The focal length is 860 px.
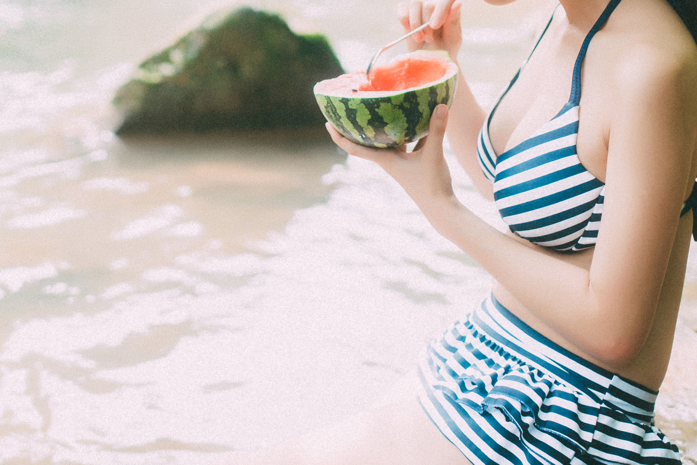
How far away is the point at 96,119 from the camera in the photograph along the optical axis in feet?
17.8

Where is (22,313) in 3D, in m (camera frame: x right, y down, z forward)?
(-1.31, 0.32, 3.44)

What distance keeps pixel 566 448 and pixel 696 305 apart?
1.61m

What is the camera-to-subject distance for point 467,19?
8.62 m

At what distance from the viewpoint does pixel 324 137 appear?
5.30 m

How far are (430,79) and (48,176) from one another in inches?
135

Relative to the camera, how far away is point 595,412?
1.74 m

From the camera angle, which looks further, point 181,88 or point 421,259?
point 181,88

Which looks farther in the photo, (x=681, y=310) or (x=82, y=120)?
(x=82, y=120)

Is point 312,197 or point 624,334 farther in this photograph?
point 312,197

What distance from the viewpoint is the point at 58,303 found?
3.52 metres

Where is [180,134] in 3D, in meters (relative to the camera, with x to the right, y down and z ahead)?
(-1.06, -0.62, 5.35)

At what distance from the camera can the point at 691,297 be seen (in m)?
3.18

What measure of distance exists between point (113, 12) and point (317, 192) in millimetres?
5979

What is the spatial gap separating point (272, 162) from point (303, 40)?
846 millimetres

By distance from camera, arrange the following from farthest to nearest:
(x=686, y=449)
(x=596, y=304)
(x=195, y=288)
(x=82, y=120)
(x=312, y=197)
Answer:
(x=82, y=120), (x=312, y=197), (x=195, y=288), (x=686, y=449), (x=596, y=304)

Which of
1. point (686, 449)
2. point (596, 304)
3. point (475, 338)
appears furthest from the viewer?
point (686, 449)

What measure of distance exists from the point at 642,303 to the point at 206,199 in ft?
10.4

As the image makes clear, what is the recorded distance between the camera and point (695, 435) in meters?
2.41

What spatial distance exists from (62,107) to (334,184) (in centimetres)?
255

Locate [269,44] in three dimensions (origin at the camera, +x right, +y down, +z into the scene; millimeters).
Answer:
(-484, -1155, 5185)

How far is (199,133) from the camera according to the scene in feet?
17.5

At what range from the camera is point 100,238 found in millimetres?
4082
